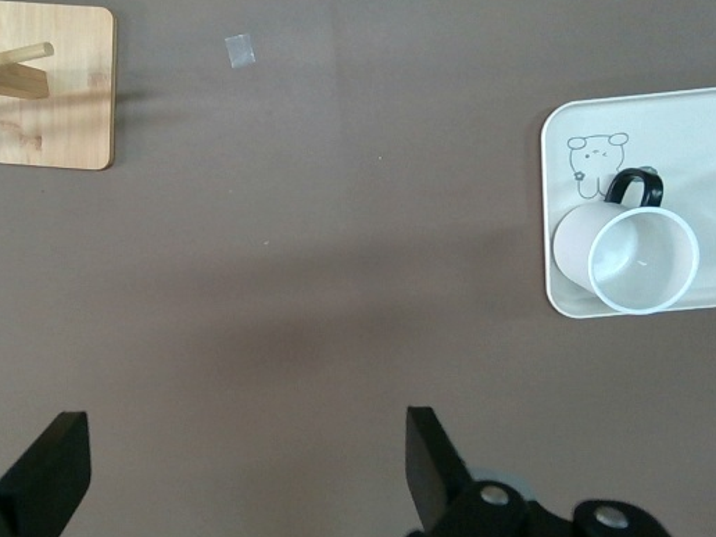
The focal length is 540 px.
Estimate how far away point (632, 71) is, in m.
0.52
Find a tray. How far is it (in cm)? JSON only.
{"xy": [666, 132], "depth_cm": 52.7}
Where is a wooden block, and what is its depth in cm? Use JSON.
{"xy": [63, 129], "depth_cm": 54.1}
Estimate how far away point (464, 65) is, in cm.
52.6
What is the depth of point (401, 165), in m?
0.54
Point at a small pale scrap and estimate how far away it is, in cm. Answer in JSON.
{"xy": [239, 45], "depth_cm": 53.0}
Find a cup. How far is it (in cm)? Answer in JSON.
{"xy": [633, 257], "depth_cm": 54.6}
